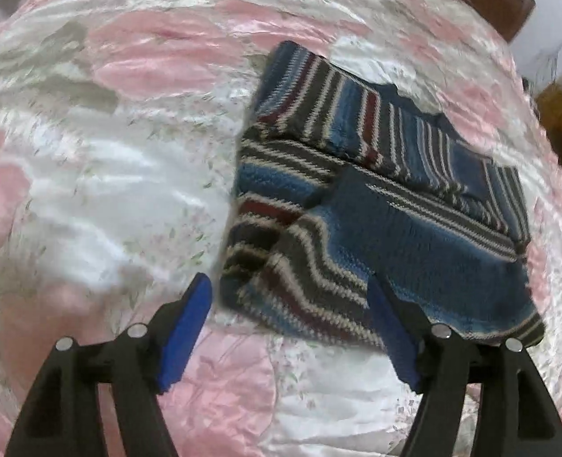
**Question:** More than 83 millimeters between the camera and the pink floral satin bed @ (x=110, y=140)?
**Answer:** Yes

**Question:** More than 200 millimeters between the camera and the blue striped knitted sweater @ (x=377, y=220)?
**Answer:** Yes

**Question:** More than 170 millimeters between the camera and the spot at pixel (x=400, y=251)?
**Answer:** Yes

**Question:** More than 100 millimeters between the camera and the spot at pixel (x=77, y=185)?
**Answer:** Yes

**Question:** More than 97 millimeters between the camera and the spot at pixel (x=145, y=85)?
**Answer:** Yes

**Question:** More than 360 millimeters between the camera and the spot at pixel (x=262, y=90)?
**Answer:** No

